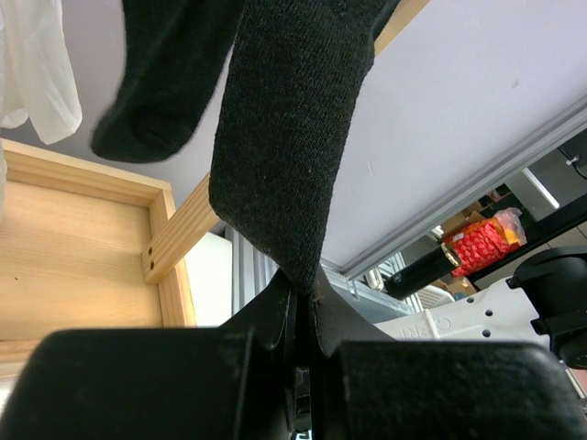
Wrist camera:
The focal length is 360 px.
- Looking at this photo, what's the depth of pixel (442, 309), in centimetres? Number only.
= 35.9
- If you measured from the camera, how much farther would pixel (448, 192) be than pixel (279, 35), in centimetres? Number only.
= 57.4
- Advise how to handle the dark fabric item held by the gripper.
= Keep a gentle but firm pinch on the cloth and move it slowly so it doesn't slip or snag.
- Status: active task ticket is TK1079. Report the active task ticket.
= TK1079
- Between pixel (533, 241) and pixel (572, 253), which is nearer the lens?
= pixel (572, 253)
- Depth estimate for the plain dark sock at pixel (284, 137), please. In centimetres, please. Number only.
= 10.0
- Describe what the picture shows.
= A black gripper pinches a dark sock-like piece of fabric near a wooden rack with other dark and white cloth items hanging, with a pale wall and part of a white and black machine behind.
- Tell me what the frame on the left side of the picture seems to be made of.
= It seems to be made of light-coloured wood.
